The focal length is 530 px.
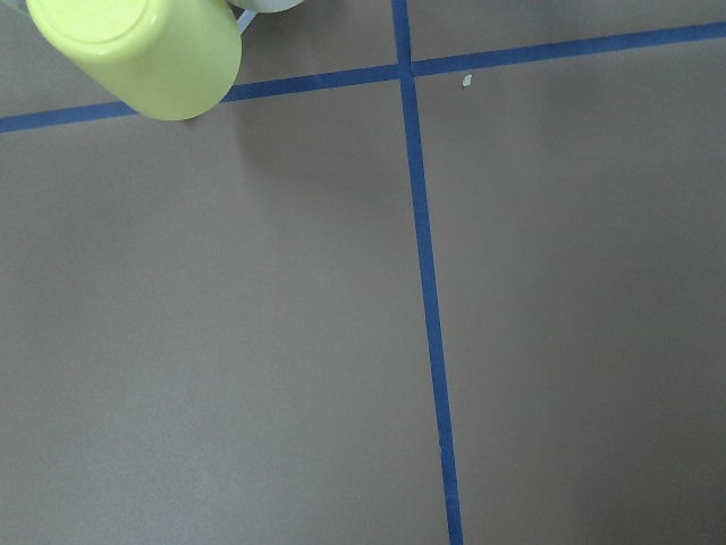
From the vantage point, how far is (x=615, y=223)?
0.36 m

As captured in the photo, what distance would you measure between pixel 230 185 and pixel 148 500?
0.24 metres

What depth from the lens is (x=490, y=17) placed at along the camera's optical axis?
1.131 feet

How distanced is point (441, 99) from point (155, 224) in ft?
0.70

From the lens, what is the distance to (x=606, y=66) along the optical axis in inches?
13.63

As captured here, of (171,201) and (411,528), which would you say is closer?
(171,201)

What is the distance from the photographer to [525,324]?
14.54 inches

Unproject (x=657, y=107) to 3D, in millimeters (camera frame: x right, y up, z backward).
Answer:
(194, 111, -348)

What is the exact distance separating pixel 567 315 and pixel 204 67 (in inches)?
10.92

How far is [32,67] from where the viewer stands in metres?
0.36

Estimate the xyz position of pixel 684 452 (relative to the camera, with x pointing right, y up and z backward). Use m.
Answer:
(0.230, -0.127, -0.377)

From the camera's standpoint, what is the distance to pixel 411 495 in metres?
0.39

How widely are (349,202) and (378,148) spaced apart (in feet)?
0.14

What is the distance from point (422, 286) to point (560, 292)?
9.6 cm

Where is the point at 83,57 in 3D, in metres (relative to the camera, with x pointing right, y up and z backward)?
(-0.109, 0.085, -0.205)

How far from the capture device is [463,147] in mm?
356

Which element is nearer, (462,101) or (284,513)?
(462,101)

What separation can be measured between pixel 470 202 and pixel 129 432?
0.30 m

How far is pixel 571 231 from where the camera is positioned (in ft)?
1.18

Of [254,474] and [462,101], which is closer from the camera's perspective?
[462,101]

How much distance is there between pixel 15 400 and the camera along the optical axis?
0.39 metres
